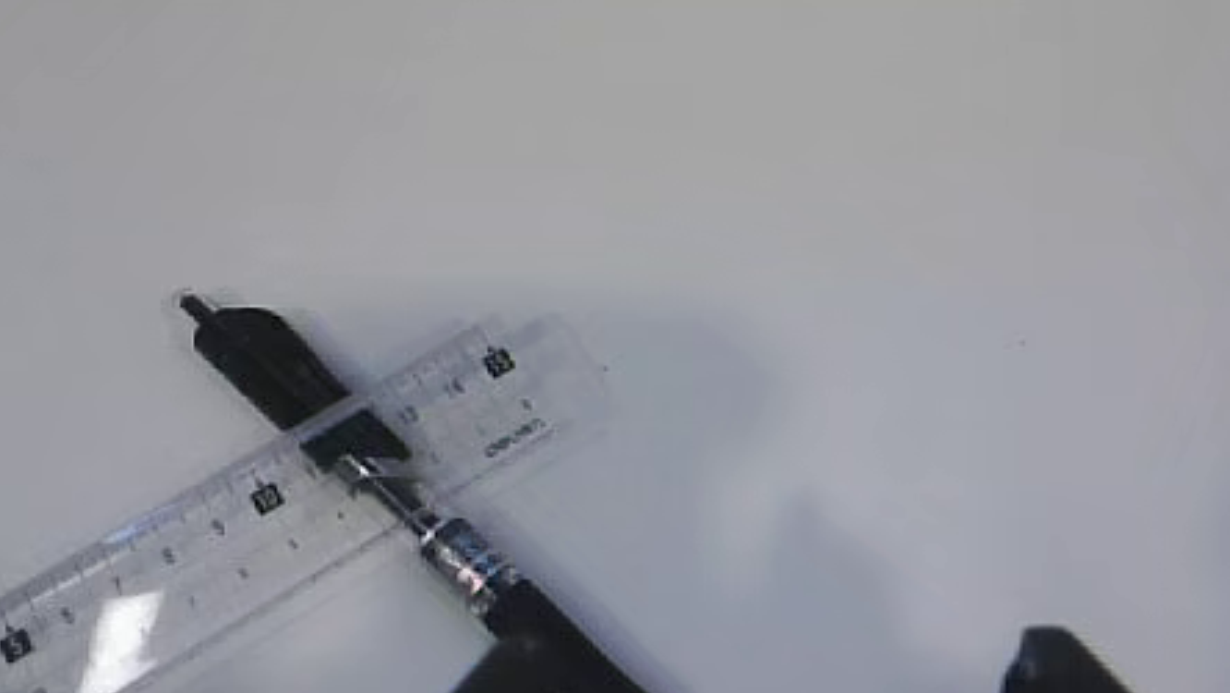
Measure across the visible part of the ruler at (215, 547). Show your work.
True size: about 2.7 cm
Opposite edges: (185, 494), (256, 616)
Apparent size = sqrt((256 - 185)^2 + (616 - 494)^2) = 141 px
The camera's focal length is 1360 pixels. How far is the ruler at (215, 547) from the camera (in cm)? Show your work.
Depth = focal length * true size / apparent size = 1360 * 2.7 / 141 = 26.0 cm
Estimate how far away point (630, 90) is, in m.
0.303
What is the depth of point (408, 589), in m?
0.261
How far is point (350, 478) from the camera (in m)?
0.259
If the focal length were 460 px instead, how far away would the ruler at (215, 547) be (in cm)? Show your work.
Depth = focal length * true size / apparent size = 460 * 2.7 / 141 = 8.8 cm
